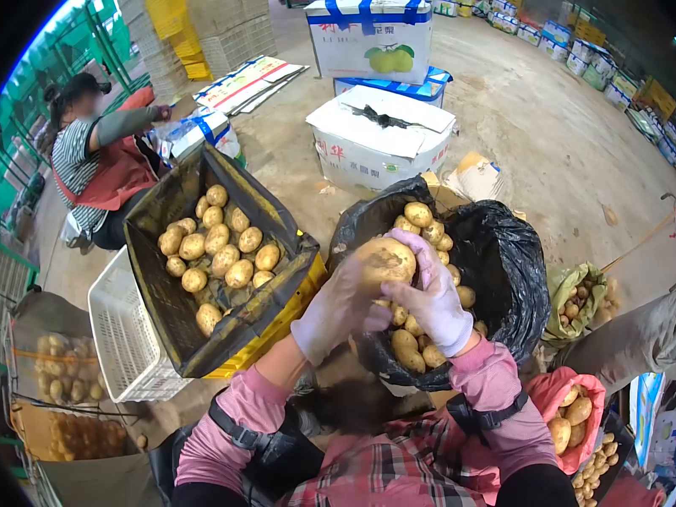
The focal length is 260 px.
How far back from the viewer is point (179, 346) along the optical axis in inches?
19.08

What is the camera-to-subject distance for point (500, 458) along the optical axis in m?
0.221

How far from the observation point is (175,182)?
72.1 centimetres

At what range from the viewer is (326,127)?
81.5 cm

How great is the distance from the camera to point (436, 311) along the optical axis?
27.2cm

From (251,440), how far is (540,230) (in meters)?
1.290

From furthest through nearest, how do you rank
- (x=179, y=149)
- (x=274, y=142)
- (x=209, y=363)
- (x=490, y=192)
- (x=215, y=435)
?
1. (x=274, y=142)
2. (x=179, y=149)
3. (x=490, y=192)
4. (x=209, y=363)
5. (x=215, y=435)

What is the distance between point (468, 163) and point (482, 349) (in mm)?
538

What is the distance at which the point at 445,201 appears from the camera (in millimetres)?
678

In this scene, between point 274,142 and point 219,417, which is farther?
point 274,142

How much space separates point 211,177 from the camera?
0.817 m

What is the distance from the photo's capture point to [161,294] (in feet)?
1.914

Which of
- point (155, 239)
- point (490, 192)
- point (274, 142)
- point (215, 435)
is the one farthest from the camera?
point (274, 142)

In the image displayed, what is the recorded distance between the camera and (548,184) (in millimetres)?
1062

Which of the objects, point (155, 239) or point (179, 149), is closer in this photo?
point (155, 239)

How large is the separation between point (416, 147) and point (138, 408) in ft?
5.134

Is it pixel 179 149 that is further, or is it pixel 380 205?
pixel 179 149

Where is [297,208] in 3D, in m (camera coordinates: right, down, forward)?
(-0.178, -0.196, 1.109)

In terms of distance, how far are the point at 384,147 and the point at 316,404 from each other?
0.849 m

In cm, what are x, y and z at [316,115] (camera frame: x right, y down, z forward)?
(-8.5, -50.9, 86.0)

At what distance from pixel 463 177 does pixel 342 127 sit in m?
0.435

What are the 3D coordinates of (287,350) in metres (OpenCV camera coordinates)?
(-0.062, 0.115, 0.292)

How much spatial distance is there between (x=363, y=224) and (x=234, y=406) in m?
0.511
